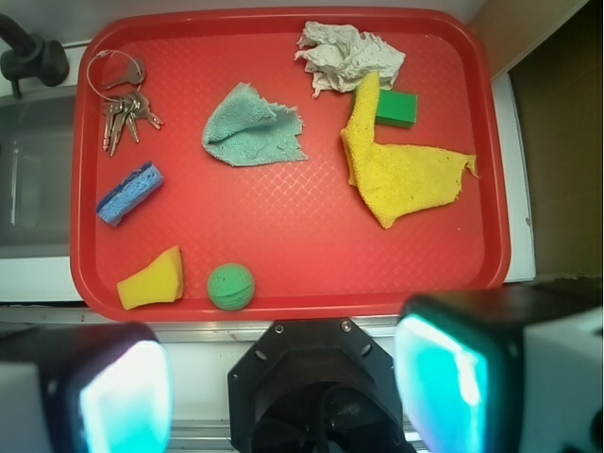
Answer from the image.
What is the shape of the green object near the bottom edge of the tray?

Round, like a ball

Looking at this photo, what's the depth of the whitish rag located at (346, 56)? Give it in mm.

284 mm

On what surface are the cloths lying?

A red plastic tray

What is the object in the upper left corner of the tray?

It is a bunch of keys on a metal ring.

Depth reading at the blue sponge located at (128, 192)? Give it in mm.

275 mm

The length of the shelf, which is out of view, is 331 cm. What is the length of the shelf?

The length of the shelf is 331 cm.

